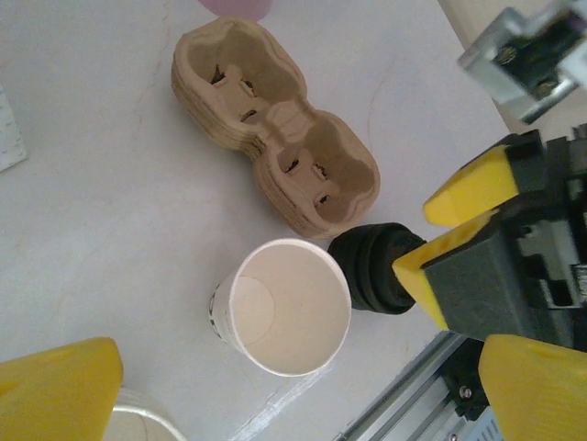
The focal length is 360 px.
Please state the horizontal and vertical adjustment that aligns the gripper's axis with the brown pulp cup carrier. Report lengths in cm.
1.9 centimeters left; 0.8 centimeters up
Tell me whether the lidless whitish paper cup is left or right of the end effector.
left
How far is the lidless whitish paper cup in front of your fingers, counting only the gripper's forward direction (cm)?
19.0 centimeters
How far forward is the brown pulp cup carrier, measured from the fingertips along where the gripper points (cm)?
24.3 centimeters
